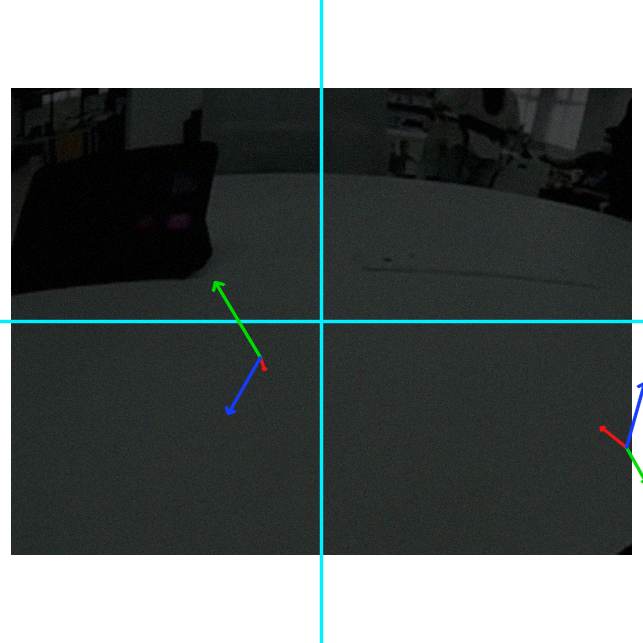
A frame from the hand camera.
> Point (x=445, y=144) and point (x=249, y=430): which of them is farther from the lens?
I think point (x=445, y=144).
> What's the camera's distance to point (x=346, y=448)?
That's 9.0 inches.
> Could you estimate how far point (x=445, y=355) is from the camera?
I'd say 12.6 inches.
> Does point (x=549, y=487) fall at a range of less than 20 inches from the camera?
yes
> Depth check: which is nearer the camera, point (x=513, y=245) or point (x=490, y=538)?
Should be point (x=490, y=538).
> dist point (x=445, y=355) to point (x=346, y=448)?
approx 4.9 inches
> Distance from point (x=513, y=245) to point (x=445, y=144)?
Roughly 95.2 inches in a straight line.
